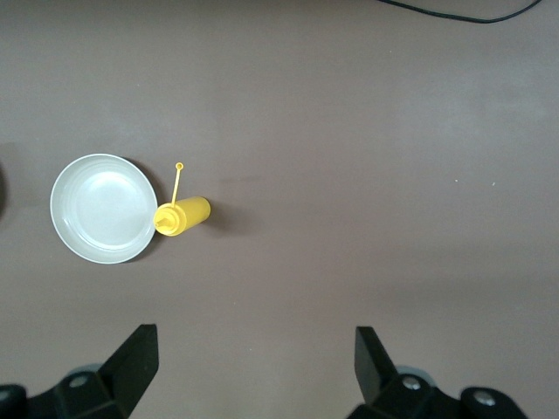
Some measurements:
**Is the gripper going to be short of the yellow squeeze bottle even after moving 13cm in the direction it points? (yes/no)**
Yes

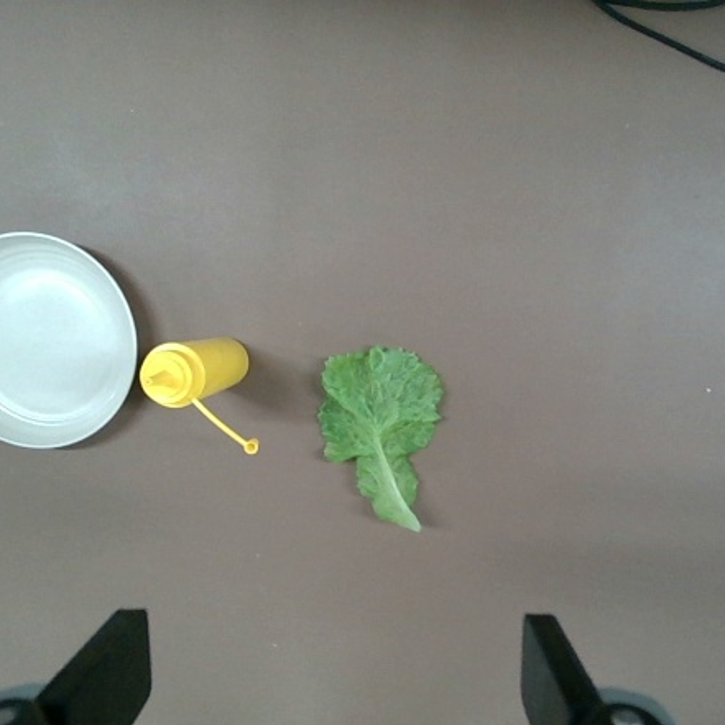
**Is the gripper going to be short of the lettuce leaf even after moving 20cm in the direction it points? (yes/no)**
Yes

